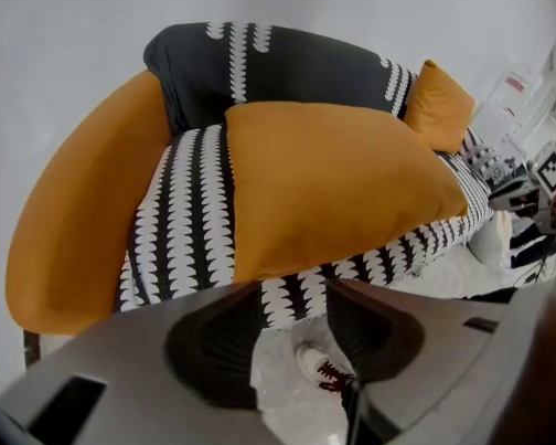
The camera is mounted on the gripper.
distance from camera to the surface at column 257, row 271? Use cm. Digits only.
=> 18.4
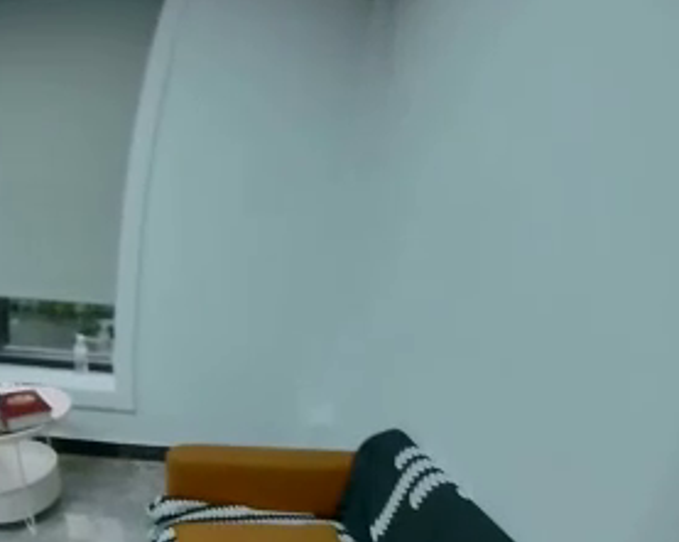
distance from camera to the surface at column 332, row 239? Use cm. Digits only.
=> 185.6
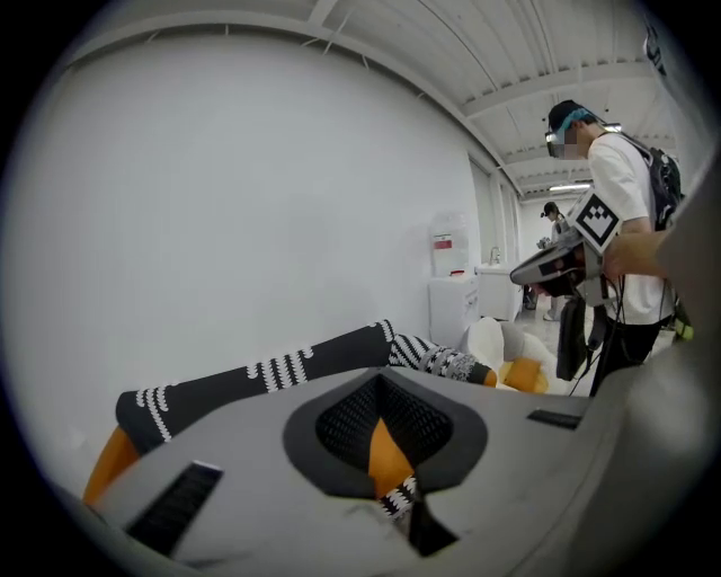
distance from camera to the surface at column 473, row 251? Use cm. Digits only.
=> 175.4
